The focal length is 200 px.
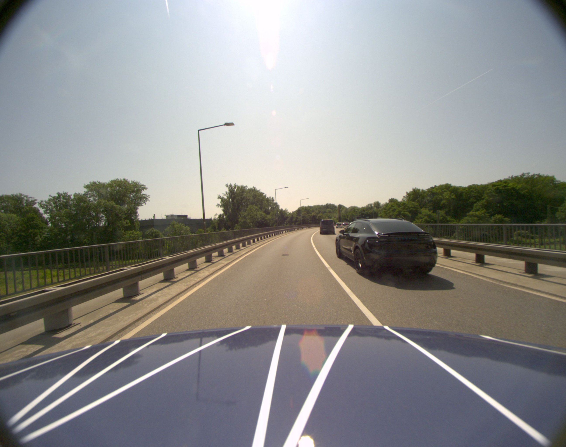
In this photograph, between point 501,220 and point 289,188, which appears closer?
point 289,188

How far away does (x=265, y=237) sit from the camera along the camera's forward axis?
65.4 ft

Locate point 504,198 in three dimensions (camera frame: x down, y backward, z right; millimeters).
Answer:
(-9991, -73555, 81416)

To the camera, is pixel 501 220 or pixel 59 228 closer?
pixel 501 220

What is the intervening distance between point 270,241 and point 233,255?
8.26m

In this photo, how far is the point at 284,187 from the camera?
38.1m

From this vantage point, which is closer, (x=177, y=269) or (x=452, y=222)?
(x=177, y=269)

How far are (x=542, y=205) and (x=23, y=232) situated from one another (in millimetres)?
202992

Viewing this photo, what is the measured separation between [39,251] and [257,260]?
118515 mm

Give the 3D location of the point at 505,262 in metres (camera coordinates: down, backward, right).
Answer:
(0.93, -5.09, 5.67)

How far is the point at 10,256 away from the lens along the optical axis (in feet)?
259

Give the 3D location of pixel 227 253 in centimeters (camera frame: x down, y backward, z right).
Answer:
(155, -1097, -314)

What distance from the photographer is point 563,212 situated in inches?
2441

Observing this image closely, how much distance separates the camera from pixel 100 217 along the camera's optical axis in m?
76.3

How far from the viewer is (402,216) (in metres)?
79.8

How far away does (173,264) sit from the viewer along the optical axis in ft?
17.1

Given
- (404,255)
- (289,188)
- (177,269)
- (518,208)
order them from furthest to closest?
(518,208), (289,188), (177,269), (404,255)

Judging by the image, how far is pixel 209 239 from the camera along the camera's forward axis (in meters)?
14.3

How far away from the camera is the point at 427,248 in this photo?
12.8ft

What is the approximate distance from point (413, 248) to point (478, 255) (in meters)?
3.70

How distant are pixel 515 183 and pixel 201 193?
116414mm

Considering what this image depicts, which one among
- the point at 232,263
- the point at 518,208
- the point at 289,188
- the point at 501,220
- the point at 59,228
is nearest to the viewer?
the point at 232,263

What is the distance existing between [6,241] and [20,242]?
8.86 meters
